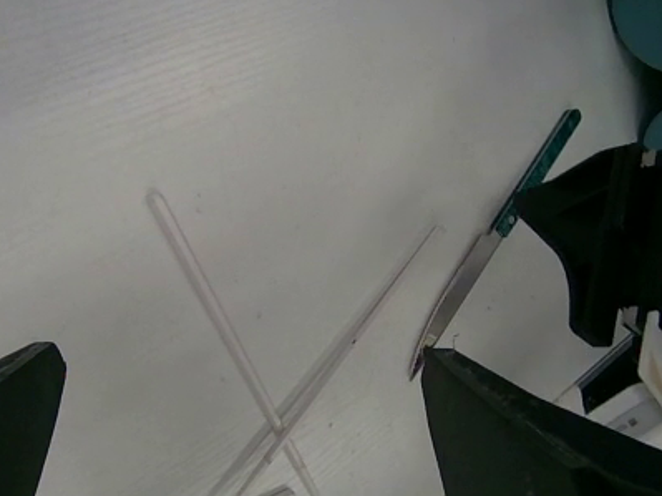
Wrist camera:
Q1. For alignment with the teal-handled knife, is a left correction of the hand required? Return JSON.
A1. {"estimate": false}

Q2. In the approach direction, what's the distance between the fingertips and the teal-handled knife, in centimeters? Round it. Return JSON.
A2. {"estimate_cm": 20}

